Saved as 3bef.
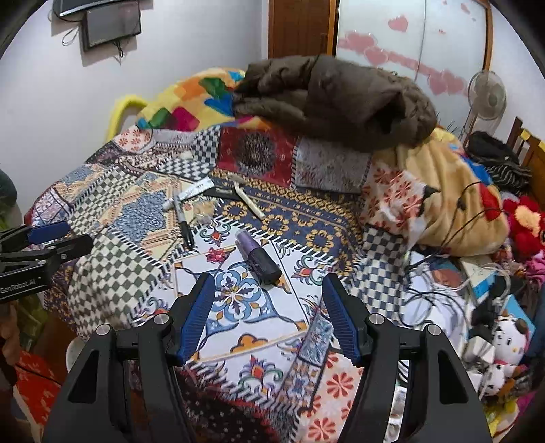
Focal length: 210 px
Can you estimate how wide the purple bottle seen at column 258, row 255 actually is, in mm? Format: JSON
{"answer_mm": 26}
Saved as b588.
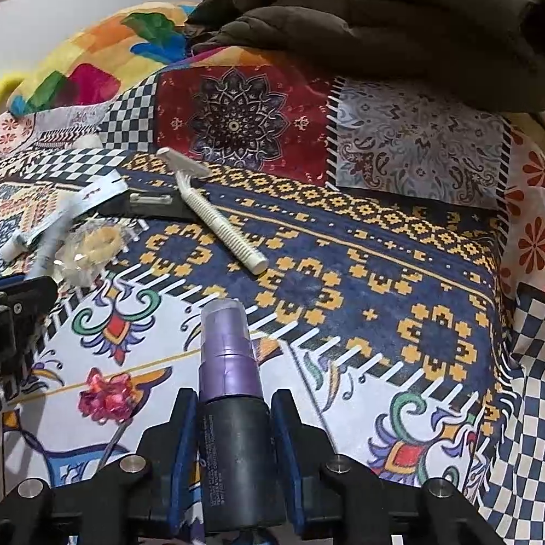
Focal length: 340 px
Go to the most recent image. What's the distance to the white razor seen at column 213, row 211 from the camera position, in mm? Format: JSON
{"answer_mm": 181}
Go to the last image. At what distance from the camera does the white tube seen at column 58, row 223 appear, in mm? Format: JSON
{"answer_mm": 202}
